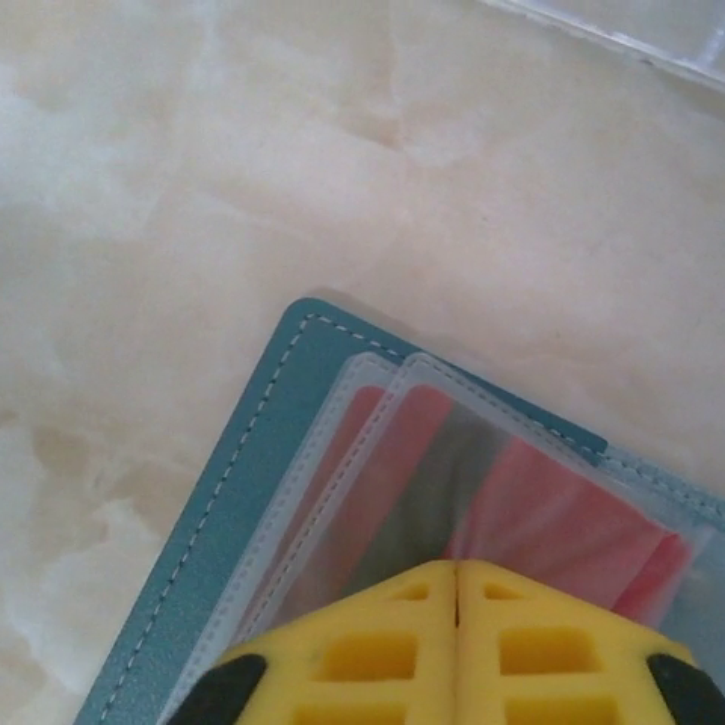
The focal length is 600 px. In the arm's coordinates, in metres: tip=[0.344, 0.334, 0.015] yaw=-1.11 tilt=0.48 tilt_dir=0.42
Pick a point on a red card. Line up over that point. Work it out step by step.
Red card: pixel (555, 520)
Where the gripper would land: (452, 575)
Gap right in the image ≈ 0.017 m
Gap up in the image ≈ 0.011 m
Image right, in the arm's axes = (cos(yaw), sin(yaw)) = (cos(-1.11), sin(-1.11)) = (0.445, -0.896)
Image up, in the arm's axes = (-sin(yaw), cos(yaw)) = (0.896, 0.445)
Move = gap right × image right + gap up × image up = 0.017 × (0.445, -0.896) + 0.011 × (0.896, 0.445) = (0.017, -0.010) m
New position = tip + move = (0.344, 0.334) + (0.017, -0.010) = (0.361, 0.324) m
Distance to move = √(0.017² + (-0.010)²) = 0.01972 m
Lined up already (within 0.02 m)? 0.01972 < 0.02, so yes
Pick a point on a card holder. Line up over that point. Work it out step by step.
Card holder: pixel (210, 497)
Where the gripper would land: (452, 575)
Gap right in the image ≈ -0.041 m
Gap up in the image ≈ 0.015 m
Image right, in the arm's axes = (cos(yaw), sin(yaw)) = (cos(-1.11), sin(-1.11)) = (0.445, -0.896)
Image up, in the arm's axes = (-sin(yaw), cos(yaw)) = (0.896, 0.445)
Move = gap right × image right + gap up × image up = -0.041 × (0.445, -0.896) + 0.015 × (0.896, 0.445) = (-0.005, 0.043) m
New position = tip + move = (0.344, 0.334) + (-0.005, 0.043) = (0.339, 0.377) m
Distance to move = √((-0.005)² + 0.043²) = 0.043 m
Lined up already (within 0.02 m)? 0.043 ≥ 0.02, so no
